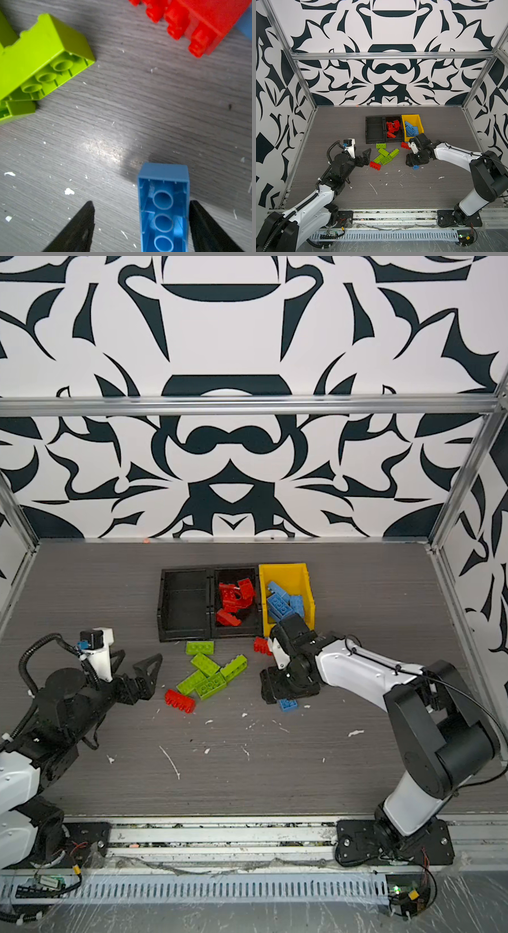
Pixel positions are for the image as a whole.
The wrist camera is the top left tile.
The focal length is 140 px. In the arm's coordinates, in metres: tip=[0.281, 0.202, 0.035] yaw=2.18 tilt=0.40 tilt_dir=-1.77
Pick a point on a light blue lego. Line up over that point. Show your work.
Light blue lego: pixel (163, 207)
Where the gripper would land: (141, 207)
Offset right in the image ~ 0.015 m
Offset up in the image ~ 0.006 m
Image right, in the arm's axes = (cos(yaw), sin(yaw)) = (cos(2.18), sin(2.18)) = (-0.572, 0.820)
Image up, in the arm's axes = (-sin(yaw), cos(yaw)) = (-0.820, -0.572)
Move = offset right * image right + offset up * image up = 0.015 * (-0.572, 0.820) + 0.006 * (-0.820, -0.572) = (-0.013, 0.009) m
New position = tip + move = (0.281, 0.202) + (-0.013, 0.009) = (0.268, 0.211) m
Distance to move = sqrt((-0.013)**2 + 0.009**2) = 0.016 m
Already lined up (within 0.02 m)? 0.016 < 0.02, so yes
